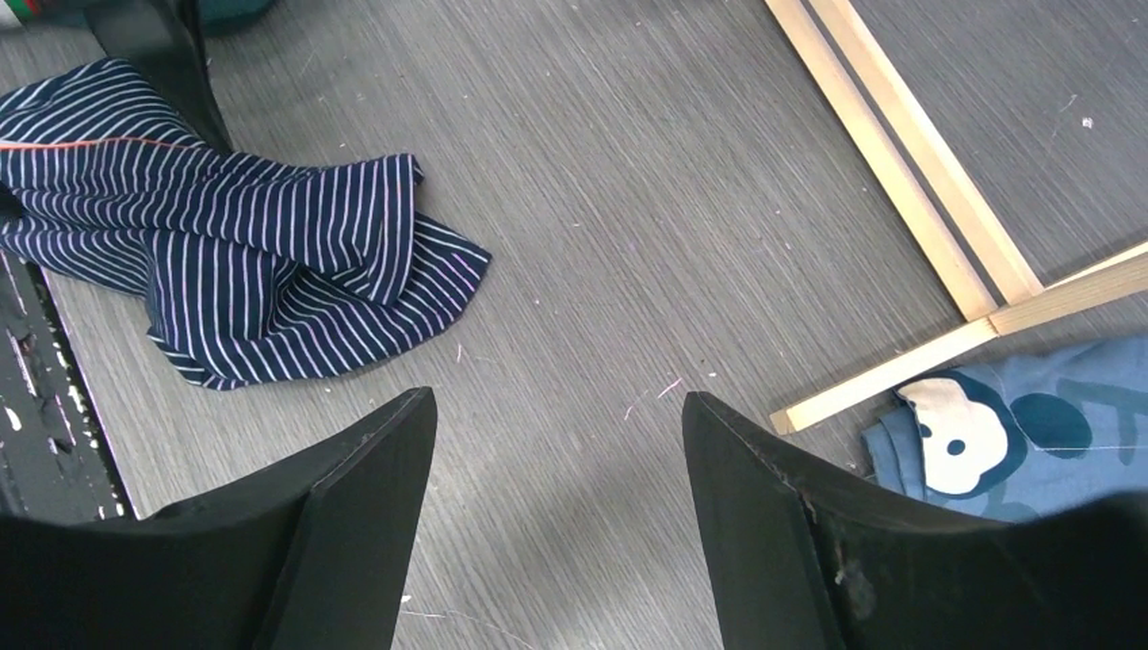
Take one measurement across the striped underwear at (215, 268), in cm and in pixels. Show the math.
Physical size ≈ 12.2 cm
Edge pixels: (181, 374), (252, 156)
Size in pixels = sqrt((252 - 181)^2 + (374 - 156)^2) = 229 px
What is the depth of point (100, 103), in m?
0.324
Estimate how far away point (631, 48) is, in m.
0.370
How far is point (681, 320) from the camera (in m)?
0.326
